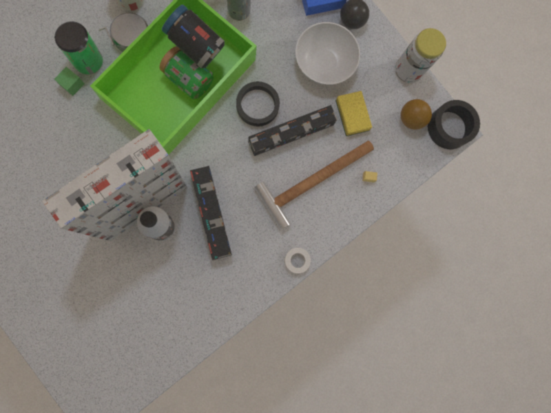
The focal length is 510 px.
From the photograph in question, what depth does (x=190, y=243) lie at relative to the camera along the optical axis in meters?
1.099

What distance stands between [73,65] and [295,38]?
1.637 ft

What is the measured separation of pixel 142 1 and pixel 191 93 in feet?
0.866

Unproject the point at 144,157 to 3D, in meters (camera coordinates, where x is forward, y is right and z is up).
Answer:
(0.806, -0.208, 0.078)

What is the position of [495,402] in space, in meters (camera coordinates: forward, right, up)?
(1.939, 0.843, -0.751)

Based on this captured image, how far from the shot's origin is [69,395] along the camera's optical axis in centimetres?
104.0

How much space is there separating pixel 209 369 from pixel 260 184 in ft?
3.408

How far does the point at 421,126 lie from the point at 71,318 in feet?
2.816

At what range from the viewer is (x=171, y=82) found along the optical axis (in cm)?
114.0

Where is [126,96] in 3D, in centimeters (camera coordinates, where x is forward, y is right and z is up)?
(112.8, -33.2, 24.6)

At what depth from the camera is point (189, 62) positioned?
42.38 inches

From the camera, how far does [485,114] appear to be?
2091 millimetres

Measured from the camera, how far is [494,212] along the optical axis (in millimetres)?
2038

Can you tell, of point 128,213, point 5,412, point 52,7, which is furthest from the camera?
point 5,412

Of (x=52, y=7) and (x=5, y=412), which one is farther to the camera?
(x=5, y=412)

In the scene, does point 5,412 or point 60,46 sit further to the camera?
point 5,412

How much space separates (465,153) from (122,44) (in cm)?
146.9

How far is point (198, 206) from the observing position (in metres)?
1.110

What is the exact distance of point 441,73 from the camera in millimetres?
2100

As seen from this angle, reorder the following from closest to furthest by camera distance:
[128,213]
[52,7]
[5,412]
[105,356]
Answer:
[128,213]
[105,356]
[52,7]
[5,412]

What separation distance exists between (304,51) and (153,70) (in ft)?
1.138

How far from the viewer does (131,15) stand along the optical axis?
1.120 metres
